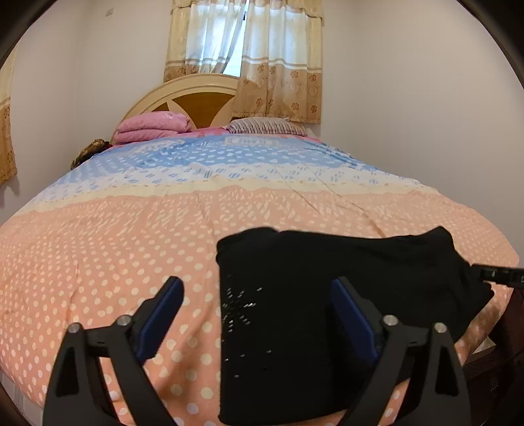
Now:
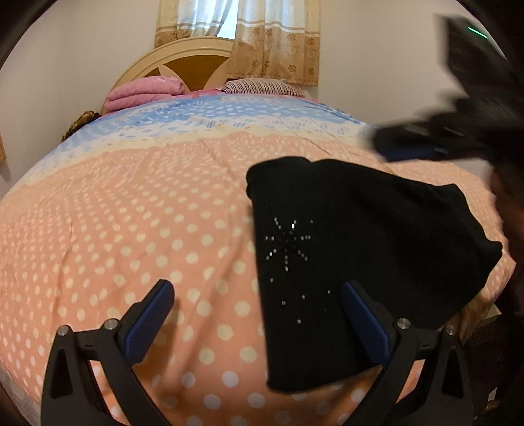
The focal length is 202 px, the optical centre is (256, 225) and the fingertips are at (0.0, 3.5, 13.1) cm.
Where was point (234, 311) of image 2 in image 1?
[199, 360]
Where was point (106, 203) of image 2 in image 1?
[108, 252]
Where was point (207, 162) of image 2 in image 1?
[196, 221]
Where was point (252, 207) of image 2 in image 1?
[219, 276]
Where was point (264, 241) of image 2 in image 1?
[222, 307]
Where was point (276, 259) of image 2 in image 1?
[226, 323]
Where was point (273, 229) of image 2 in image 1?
[226, 298]
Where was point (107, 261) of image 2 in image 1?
[107, 308]
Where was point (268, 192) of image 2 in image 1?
[227, 265]
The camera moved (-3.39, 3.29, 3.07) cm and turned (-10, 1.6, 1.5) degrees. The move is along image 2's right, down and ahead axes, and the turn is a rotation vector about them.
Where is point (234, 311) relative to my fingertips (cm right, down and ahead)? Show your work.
Match in image 1: (199, 360)
Lens distortion: too large to triangulate
Depth by eye ≈ 11.9 cm
Right of the camera ≈ -1.4 cm
Down from the camera ≈ 5.5 cm
From the fingertips = (right, down, depth) − fingertips = (-1.4, 5.5, 11.9) − (0.0, 3.5, 13.1) = (-1.4, 2.0, -1.2) cm
Is that point where the fingertips would close? maybe
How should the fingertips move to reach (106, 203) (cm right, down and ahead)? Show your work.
Match in image 1: (108, 252)
Lens distortion: too large to triangulate
Depth by eye ≈ 20.0 cm
Right of the camera ≈ -18.6 cm
Down from the camera ≈ -2.6 cm
From the fingertips = (right, down, depth) − fingertips = (-18.6, -2.6, 20.0) − (0.0, 3.5, 13.1) = (-18.6, -6.1, 6.9) cm
Is that point where the fingertips would close? no
